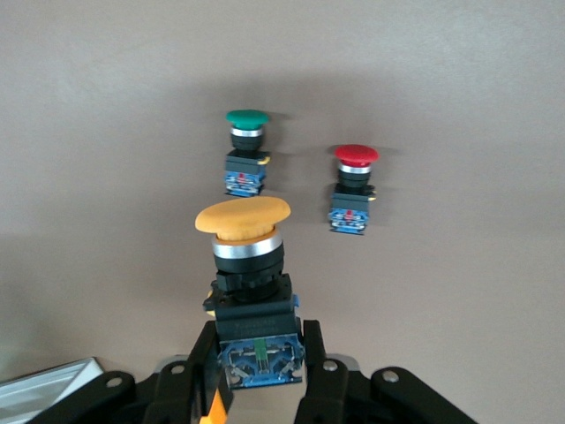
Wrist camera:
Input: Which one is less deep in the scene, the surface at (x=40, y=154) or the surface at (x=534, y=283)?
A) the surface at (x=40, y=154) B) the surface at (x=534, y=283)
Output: B
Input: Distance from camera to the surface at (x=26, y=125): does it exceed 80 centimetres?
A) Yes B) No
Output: B
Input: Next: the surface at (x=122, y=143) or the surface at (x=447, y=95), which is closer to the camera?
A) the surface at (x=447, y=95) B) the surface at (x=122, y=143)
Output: A
